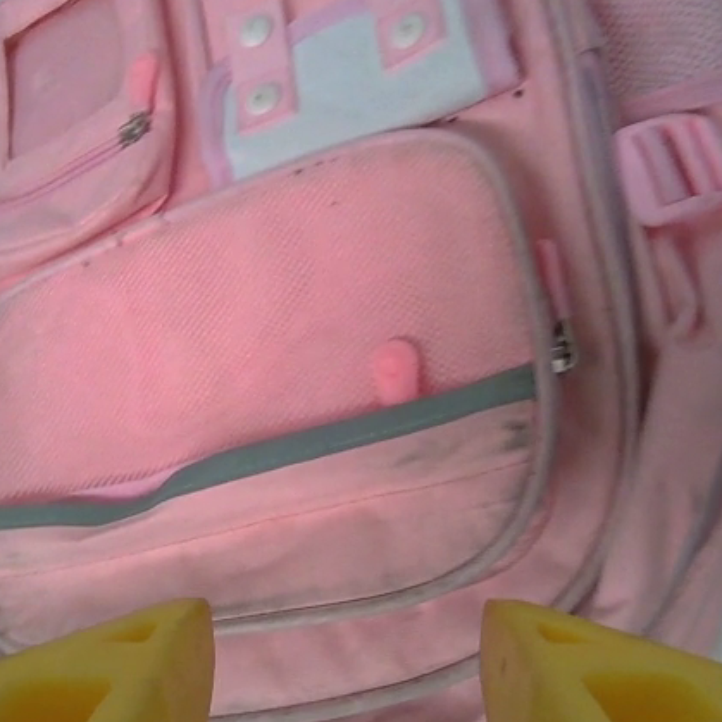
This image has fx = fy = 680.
1. Taking the grey reflective strip at pixel (x=512, y=386) as the fixed target, in which direction, right or left, must the bag at pixel (x=352, y=274) travel within the frame?
right
2. Would the gripper's fingertips stop short of the bag at pixel (x=352, y=274) on a forward move of 10 cm?
Yes
3. relative to the grey reflective strip at pixel (x=512, y=386), is the bag at pixel (x=352, y=274) down or up in the photo
up
